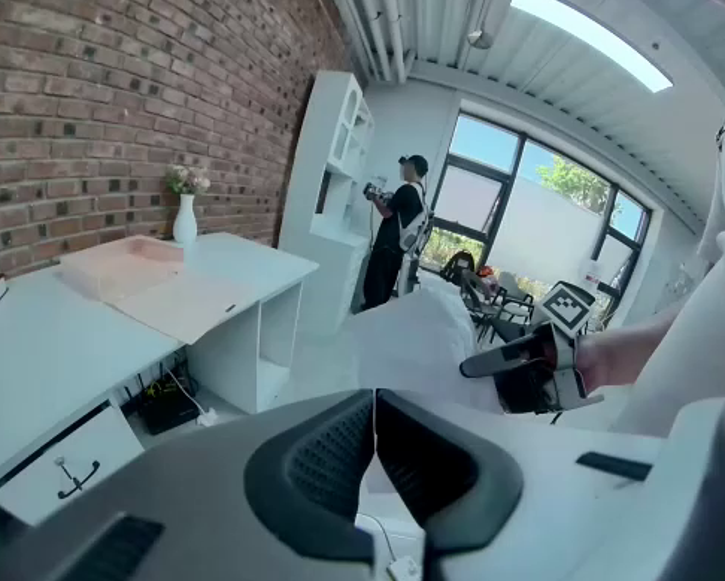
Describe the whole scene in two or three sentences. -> A bright room is seen through a wide-angle lens, with white furniture along one side and large windows at the back. Someone in dark clothes and a cap stands by a tall white cabinet, while another person's arm reaches in from the right with a device at the hand. Dark gripper jaws fill the bottom of the view.
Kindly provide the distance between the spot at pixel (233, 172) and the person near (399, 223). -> 1.35 m
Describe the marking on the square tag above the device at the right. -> A black and white blocky pattern
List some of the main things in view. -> Desk, vase of flowers, cabinet, person, windows, chairs, gripper
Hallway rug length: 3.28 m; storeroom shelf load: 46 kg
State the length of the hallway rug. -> 3.28 m
